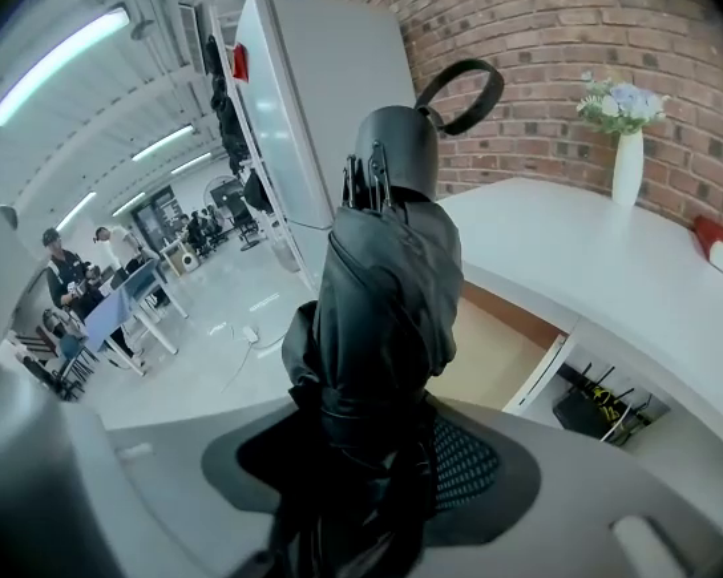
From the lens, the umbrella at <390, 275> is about 0.082m away.
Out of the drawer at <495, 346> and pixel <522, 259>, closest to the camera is pixel <522, 259>.
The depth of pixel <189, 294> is 2.726m.
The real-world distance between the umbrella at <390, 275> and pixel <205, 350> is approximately 2.020m.
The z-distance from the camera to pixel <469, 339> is 0.394m.
